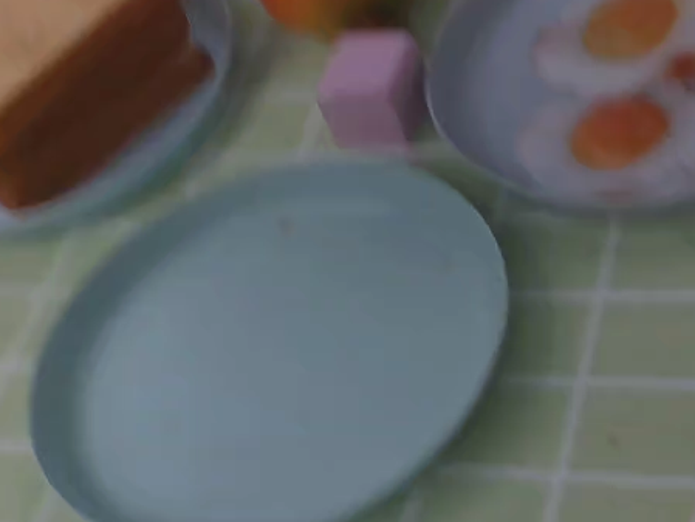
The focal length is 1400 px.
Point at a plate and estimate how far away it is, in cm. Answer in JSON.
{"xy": [268, 355], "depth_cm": 53.7}
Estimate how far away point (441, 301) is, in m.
0.522
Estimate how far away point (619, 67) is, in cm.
55.7
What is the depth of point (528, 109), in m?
0.567
